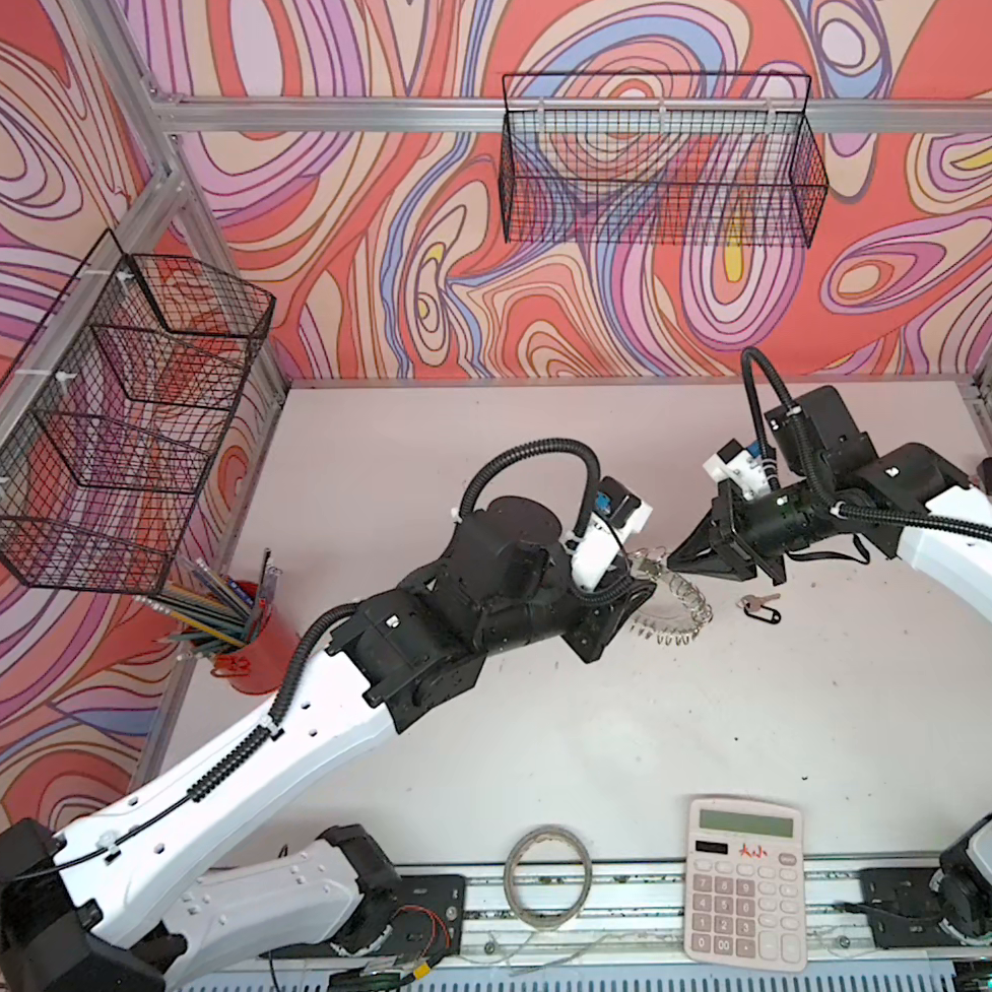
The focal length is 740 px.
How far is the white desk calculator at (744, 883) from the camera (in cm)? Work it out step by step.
Physical size: about 12.0 cm
Edges: (684, 883), (804, 883)
Size in the image = 804 - 684 = 120 px
Distance from the camera = focal length * physical size / size in the image = 740 * 12.0 / 120 = 74.0 cm
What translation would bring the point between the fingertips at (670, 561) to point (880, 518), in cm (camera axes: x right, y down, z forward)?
14.4, -6.0, -18.3
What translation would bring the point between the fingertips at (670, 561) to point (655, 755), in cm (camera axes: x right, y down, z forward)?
-0.9, 23.6, 10.1
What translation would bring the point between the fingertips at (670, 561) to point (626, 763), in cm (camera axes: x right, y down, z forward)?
-4.1, 24.5, 10.3
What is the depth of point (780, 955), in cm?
71.2
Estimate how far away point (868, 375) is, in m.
1.297
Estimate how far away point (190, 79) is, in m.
0.899
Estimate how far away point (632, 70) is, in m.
0.917
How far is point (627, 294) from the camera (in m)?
1.161
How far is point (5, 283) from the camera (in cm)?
70.7
